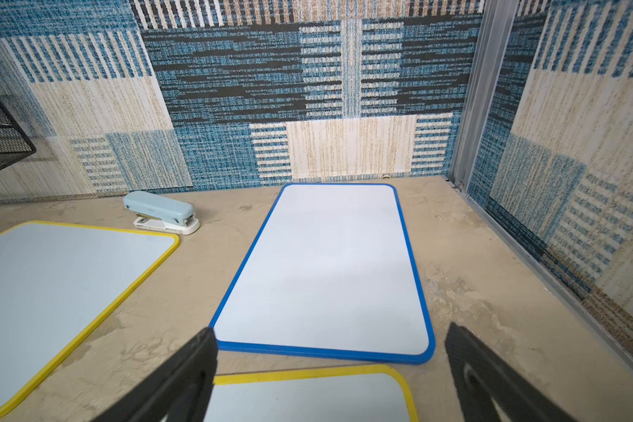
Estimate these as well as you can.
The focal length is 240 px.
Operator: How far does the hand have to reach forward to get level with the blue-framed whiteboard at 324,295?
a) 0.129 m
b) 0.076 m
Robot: a)
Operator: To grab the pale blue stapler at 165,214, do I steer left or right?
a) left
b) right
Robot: a)
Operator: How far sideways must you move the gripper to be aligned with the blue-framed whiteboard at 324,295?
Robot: 0.012 m left
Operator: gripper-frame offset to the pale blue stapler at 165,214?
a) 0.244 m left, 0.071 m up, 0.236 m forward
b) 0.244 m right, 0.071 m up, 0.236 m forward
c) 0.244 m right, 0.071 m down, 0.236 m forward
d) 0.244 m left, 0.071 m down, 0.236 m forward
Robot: d)
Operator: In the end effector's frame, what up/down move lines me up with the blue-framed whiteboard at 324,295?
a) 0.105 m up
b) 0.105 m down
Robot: b)
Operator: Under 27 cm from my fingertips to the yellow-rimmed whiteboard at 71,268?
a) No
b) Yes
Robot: a)
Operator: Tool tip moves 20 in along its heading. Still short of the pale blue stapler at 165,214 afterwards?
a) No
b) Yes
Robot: a)
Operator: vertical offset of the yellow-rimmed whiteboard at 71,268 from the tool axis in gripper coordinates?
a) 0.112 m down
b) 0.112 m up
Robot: a)
